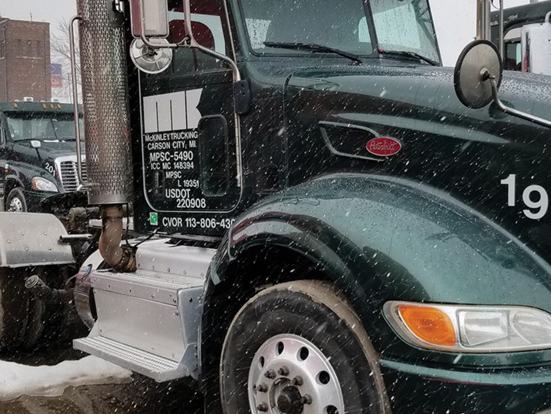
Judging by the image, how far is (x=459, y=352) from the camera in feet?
9.31

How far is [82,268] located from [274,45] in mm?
2011

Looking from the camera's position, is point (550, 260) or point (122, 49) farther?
point (122, 49)

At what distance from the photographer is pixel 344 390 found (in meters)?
3.12

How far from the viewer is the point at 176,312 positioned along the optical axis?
4.09 metres

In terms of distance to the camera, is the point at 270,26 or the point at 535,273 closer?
the point at 535,273

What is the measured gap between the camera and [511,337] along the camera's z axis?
2.86 meters

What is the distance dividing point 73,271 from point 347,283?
3.41m

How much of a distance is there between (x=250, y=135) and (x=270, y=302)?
107 centimetres

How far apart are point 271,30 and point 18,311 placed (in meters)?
2.97

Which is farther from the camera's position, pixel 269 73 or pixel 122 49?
pixel 122 49

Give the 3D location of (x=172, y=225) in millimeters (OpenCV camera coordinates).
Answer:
(-596, 107, 4834)

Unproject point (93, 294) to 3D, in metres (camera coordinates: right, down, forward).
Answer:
(-1.10, 0.53, 5.04)

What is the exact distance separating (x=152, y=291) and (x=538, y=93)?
2135 mm

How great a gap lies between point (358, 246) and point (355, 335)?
331 millimetres

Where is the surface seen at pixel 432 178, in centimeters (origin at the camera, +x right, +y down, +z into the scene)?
(65, -12, 343)

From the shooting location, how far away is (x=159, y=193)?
16.1ft

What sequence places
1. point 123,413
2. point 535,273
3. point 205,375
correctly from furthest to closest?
point 123,413 → point 205,375 → point 535,273

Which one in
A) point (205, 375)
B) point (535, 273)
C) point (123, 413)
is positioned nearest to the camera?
point (535, 273)

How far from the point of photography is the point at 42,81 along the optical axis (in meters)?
55.6

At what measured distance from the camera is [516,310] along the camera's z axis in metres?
2.90

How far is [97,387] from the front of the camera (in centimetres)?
527

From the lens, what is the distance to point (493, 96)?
3243 millimetres
